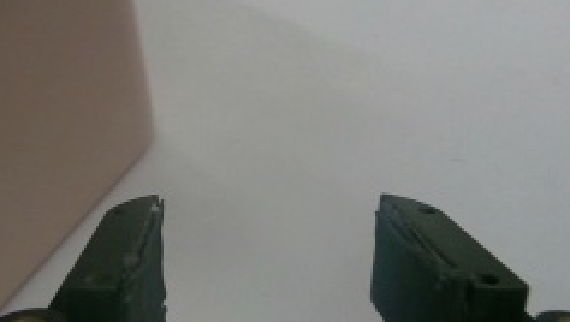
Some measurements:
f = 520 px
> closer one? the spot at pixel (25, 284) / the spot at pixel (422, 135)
The nearer one is the spot at pixel (25, 284).
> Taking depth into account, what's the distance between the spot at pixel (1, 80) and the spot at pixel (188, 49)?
~0.159 m
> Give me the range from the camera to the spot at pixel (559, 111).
Around 0.295 m.
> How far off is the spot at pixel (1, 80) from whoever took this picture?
Roughly 0.154 m from the viewpoint.
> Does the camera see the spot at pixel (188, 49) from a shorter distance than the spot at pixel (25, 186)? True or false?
False.
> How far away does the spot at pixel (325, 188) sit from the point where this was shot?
Maybe 0.256 m.
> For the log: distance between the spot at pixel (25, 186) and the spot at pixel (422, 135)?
I get 0.192 m.
